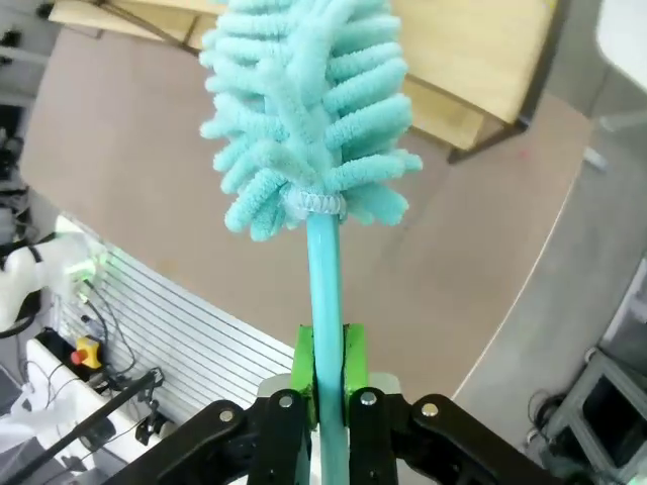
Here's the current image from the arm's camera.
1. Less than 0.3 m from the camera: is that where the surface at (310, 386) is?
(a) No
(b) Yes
b
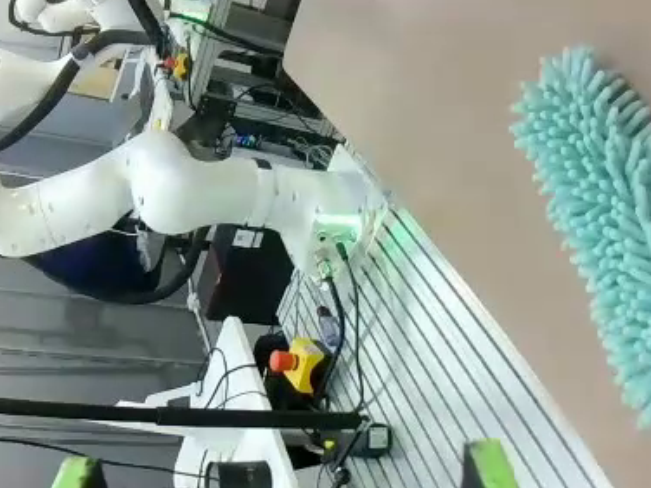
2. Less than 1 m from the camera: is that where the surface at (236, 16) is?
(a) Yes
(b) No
b
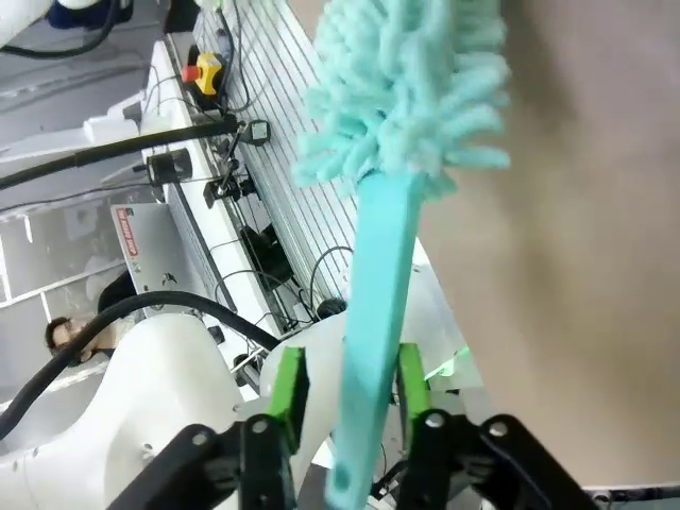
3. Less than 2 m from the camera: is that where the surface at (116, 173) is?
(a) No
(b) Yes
a
